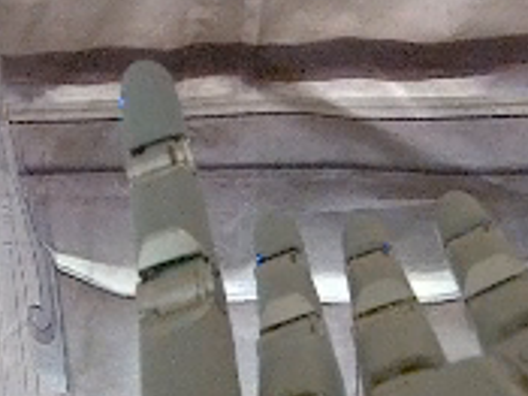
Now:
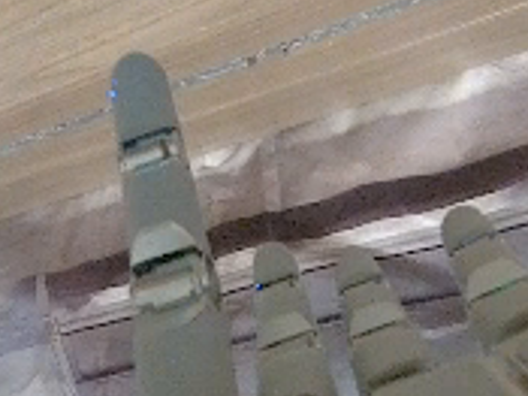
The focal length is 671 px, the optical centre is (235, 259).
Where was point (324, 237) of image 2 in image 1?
[294, 82]
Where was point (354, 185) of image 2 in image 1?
[336, 36]
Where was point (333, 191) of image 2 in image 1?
[313, 37]
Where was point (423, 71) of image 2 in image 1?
out of view
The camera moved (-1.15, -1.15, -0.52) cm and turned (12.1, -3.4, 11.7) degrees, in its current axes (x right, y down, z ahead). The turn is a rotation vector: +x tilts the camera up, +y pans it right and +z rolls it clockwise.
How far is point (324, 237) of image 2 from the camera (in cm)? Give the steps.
Same point in image 1: (294, 82)
Lens distortion: small, but non-square pixels can throw off triangulation
Depth ≈ 68.3 cm
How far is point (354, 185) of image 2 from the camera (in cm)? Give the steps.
Same point in image 1: (336, 36)
Lens distortion: small, but non-square pixels can throw off triangulation
Depth ≈ 67.6 cm
